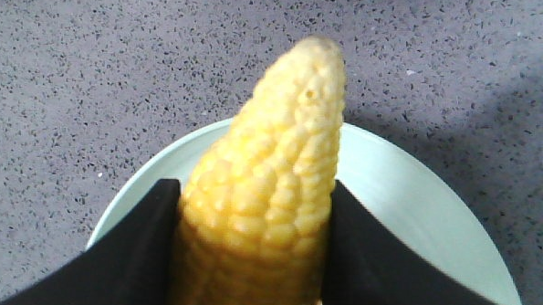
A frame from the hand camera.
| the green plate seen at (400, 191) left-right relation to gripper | Right. |
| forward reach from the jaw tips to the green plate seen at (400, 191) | 6.7 cm. |
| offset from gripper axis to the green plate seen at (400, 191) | Right 6.5 cm, down 3.7 cm. |
